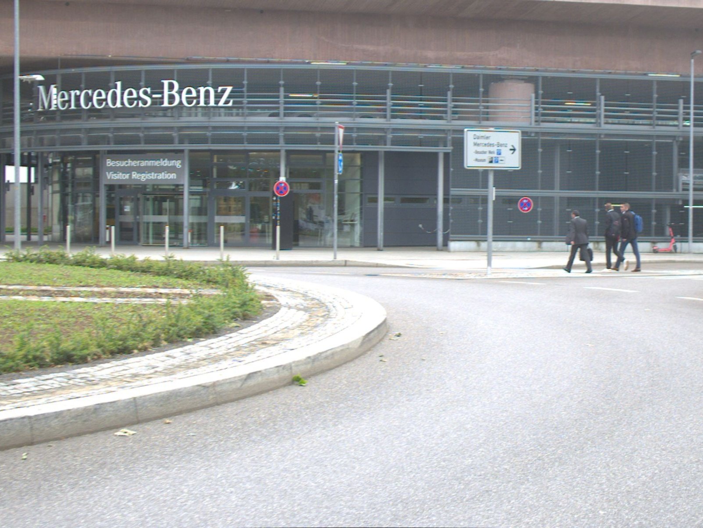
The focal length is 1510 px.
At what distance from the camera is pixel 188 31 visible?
62.6 m

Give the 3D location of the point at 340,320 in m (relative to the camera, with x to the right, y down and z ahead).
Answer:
(-0.13, 0.65, 17.53)

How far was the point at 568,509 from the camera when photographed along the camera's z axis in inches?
309

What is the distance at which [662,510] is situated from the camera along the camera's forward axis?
7769mm

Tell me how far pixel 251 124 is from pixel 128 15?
777cm

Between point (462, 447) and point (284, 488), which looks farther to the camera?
point (462, 447)

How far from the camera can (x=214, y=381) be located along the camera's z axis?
1118cm

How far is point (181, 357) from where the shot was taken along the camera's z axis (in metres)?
13.0

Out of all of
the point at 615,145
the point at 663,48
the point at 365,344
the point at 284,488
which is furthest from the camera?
the point at 663,48

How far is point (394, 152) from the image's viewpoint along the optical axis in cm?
6013

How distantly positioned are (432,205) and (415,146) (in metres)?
4.79

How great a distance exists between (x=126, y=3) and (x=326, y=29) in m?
8.46

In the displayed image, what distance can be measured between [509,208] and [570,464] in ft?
168

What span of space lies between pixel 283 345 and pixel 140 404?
4620 mm

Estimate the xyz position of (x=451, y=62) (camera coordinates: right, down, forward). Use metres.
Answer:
(4.30, -8.60, 64.78)

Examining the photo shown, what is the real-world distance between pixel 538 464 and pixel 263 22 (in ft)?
182

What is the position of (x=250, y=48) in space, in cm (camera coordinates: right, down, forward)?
(-424, -898, 6317)

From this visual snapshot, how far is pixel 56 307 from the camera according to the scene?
16511 mm

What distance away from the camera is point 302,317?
17715 mm

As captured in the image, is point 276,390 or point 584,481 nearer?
point 584,481

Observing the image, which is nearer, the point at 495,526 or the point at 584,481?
the point at 495,526

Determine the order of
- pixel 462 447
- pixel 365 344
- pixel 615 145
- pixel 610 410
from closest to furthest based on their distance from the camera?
pixel 462 447
pixel 610 410
pixel 365 344
pixel 615 145

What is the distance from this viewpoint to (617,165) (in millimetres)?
60914
